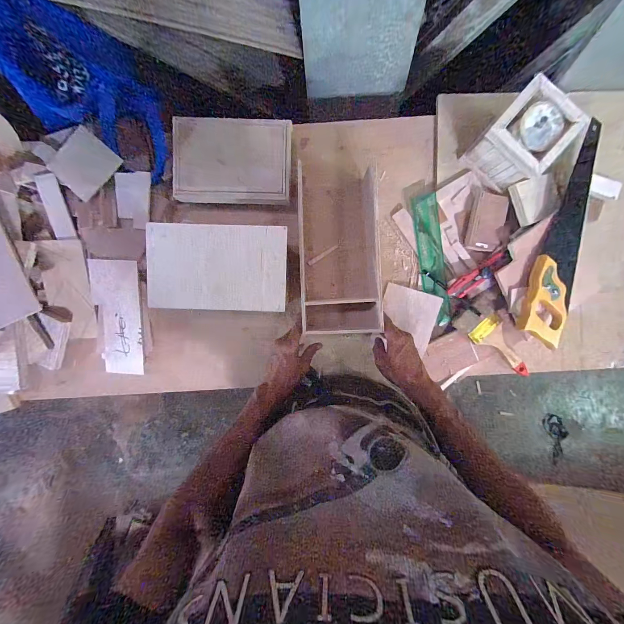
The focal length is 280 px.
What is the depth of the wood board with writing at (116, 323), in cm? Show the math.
Opposite edges: (112, 260), (123, 374)
Real span ≈ 22.9 cm
Apparent span = √((123 − 112)² + (374 − 260)²) = 115 px
Depth = focal length × real span ÷ apparent span = 280 × 22.9 ÷ 115 = 55.8 cm
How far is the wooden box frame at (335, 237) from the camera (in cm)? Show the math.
Opposite edges: (330, 164), (337, 334)
Real span ≈ 31.3 cm
Apparent span = √((337 − 330)² + (334 − 164)²) = 170 px
Depth = focal length × real span ÷ apparent span = 280 × 31.3 ÷ 170 = 51.6 cm
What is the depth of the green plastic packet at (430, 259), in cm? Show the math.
Opposite edges: (422, 195), (440, 327)
Real span ≈ 26.8 cm
Apparent span = √((440 − 422)² + (327 − 195)²) = 133 px
Depth = focal length × real span ÷ apparent span = 280 × 26.8 ÷ 133 = 56.4 cm
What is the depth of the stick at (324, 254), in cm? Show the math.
Opposite edges: (306, 265), (339, 244)
Real span ≈ 7.9 cm
Apparent span = √((339 − 306)² + (265 − 244)²) = 39 px
Depth = focal length × real span ÷ apparent span = 280 × 7.9 ÷ 39 = 56.7 cm
